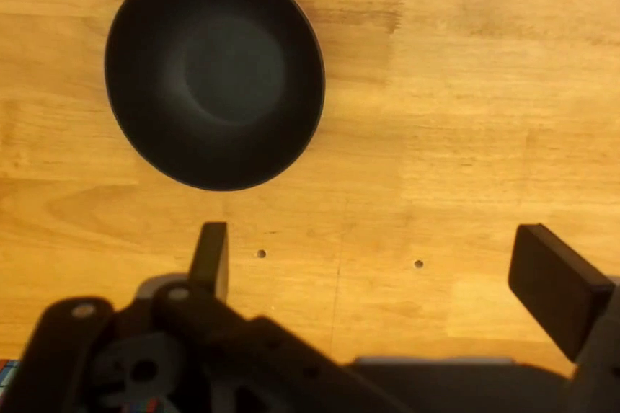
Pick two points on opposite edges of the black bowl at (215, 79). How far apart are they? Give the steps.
Actual size ≈ 17.2 cm
Edge pixels: (105, 74), (324, 74)
Size in pixels = 324 − 105 = 219 px
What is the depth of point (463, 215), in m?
0.518
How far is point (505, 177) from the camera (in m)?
0.502
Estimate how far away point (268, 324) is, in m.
0.096
